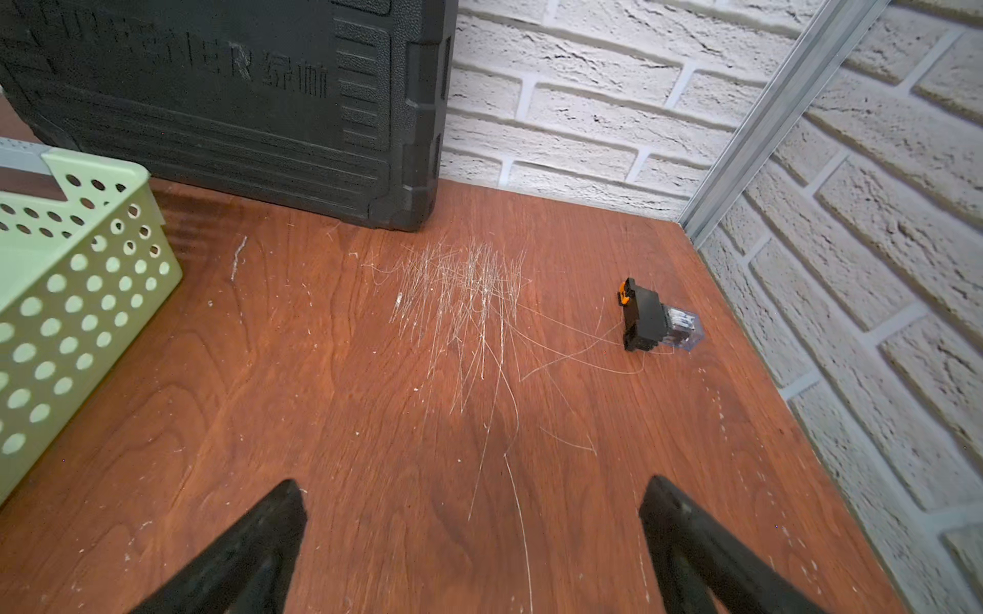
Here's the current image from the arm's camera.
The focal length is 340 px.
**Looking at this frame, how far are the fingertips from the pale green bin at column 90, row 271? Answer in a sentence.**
It's 24 centimeters.

